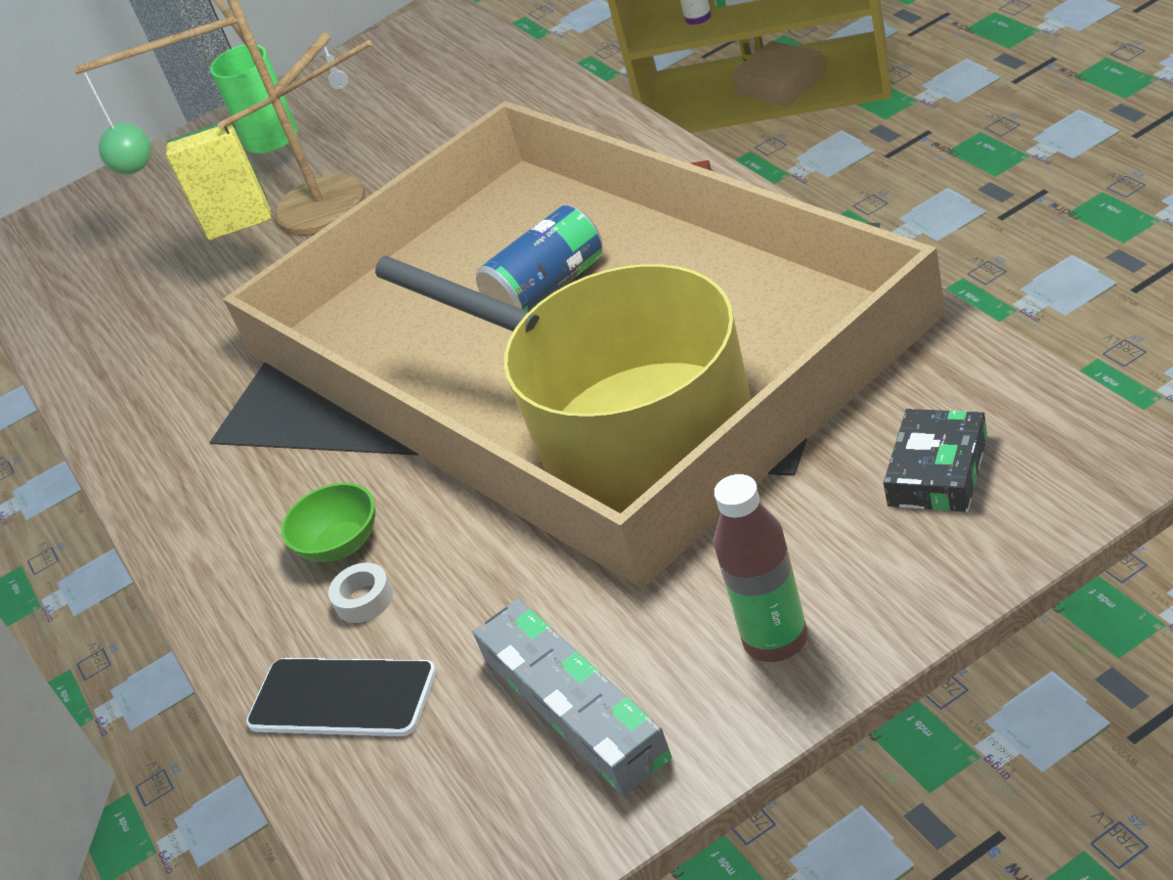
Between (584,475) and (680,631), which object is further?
(584,475)

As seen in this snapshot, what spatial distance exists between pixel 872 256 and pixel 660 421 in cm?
30.6

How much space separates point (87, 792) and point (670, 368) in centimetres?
136.8

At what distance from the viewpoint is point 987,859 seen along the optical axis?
6.689ft

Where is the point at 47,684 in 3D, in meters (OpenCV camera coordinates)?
(-0.782, 0.355, 2.371)

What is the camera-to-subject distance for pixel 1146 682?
2.17 metres

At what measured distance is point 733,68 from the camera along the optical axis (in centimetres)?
360.6

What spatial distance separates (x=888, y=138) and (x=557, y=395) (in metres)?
1.97

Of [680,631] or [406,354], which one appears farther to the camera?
[406,354]

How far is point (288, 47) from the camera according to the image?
13.607 ft

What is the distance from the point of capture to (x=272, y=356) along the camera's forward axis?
1.67 metres

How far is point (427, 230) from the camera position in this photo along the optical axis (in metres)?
1.81

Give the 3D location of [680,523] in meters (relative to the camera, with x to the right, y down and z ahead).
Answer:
(0.077, 0.068, 1.332)

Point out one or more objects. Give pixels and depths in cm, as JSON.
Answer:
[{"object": "sponge", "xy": [218, 180], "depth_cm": 172.4}, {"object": "box", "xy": [573, 696], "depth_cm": 121.3}]

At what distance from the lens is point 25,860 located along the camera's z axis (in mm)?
2266

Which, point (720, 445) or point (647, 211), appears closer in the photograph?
point (720, 445)

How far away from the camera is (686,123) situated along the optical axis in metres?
3.49

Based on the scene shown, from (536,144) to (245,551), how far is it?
1.977 feet
